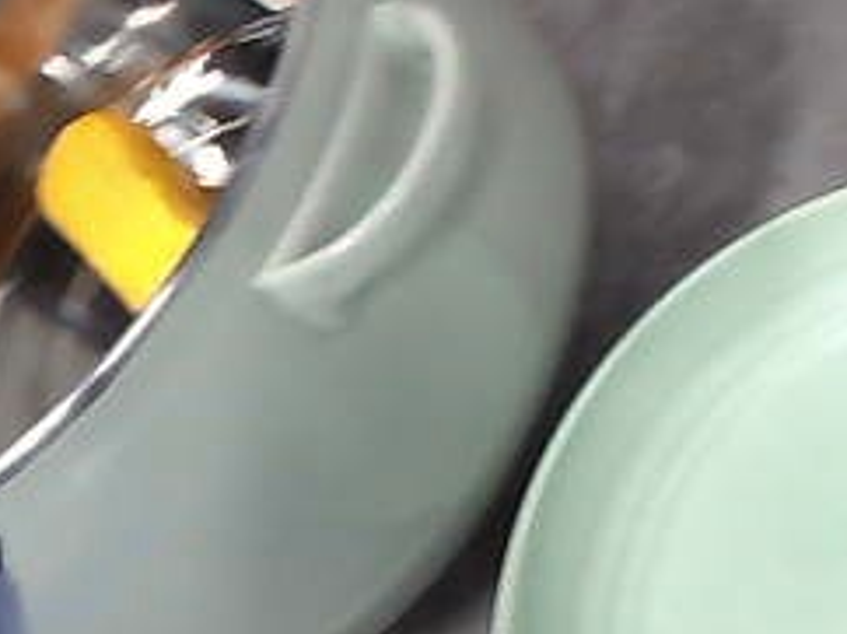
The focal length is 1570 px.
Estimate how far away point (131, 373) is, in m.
0.320
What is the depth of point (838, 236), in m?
0.374
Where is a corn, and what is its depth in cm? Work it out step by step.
Location: (120, 204)
Endpoints: (75, 248), (169, 154)
Size in pixels = sqrt((169 - 75)**2 + (248 - 154)**2) = 133 px
Actual size ~ 3.8 cm
Depth = focal length * actual size / size in pixels = 1570 * 3.8 / 133 = 44.9 cm
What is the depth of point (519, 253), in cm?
36.5
